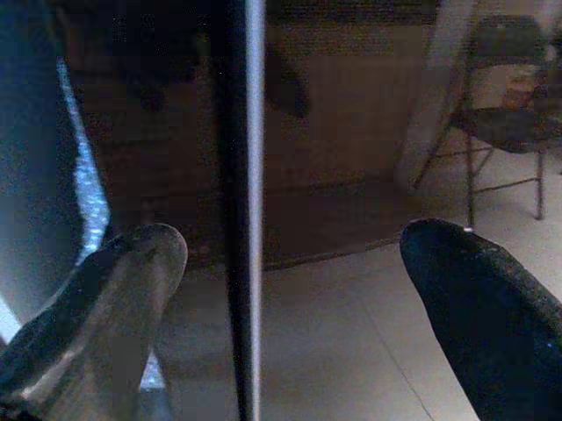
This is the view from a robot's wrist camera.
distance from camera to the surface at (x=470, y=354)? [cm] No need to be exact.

7

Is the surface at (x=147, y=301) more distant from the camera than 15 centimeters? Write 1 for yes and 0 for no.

0

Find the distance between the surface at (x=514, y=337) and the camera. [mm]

63

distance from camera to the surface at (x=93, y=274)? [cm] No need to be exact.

7

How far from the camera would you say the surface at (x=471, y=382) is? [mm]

73

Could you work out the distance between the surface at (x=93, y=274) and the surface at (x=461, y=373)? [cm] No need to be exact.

8

